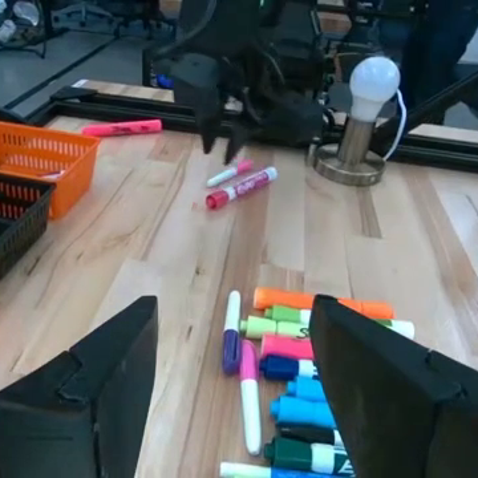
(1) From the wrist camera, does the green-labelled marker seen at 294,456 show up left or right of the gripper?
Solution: Right.
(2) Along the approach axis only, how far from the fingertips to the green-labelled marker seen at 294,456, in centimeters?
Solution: The green-labelled marker seen at 294,456: 10.7cm.
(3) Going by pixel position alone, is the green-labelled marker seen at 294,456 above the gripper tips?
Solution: No.
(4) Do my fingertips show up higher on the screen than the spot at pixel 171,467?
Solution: Yes.
